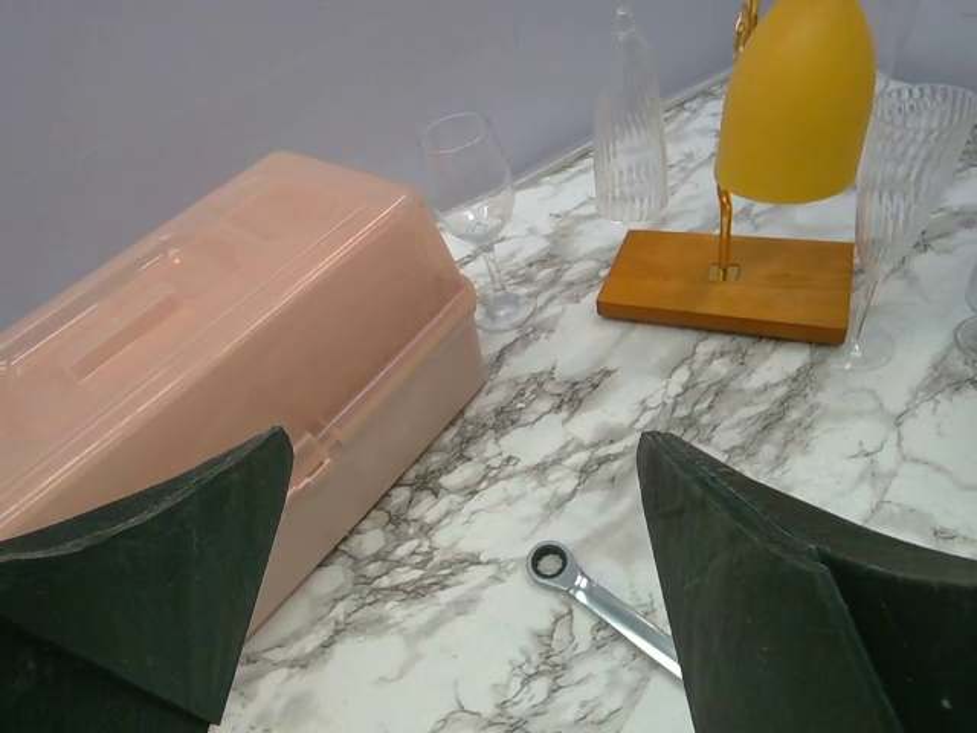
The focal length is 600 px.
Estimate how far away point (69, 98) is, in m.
0.518
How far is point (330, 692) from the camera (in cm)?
41.0
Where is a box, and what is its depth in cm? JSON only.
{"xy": [303, 301], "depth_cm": 37.7}
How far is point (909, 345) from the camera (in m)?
0.483
